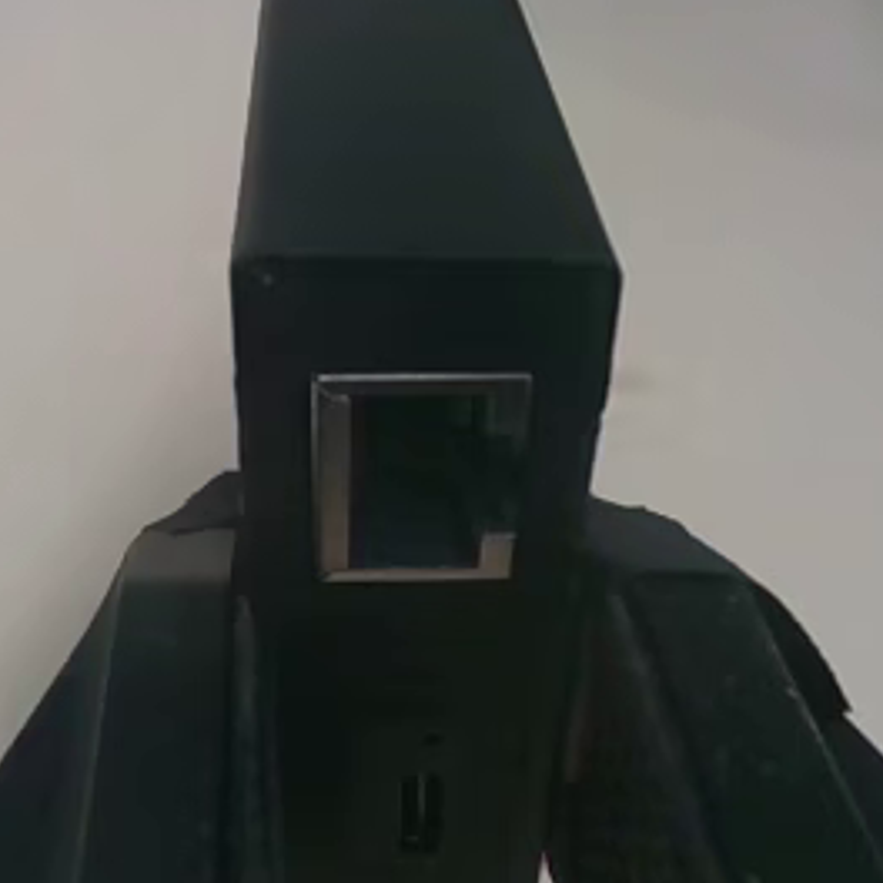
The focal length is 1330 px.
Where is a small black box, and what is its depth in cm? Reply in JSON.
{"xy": [423, 255], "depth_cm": 6.9}
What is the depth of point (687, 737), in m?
0.066
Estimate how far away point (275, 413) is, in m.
0.073
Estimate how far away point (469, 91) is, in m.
0.088
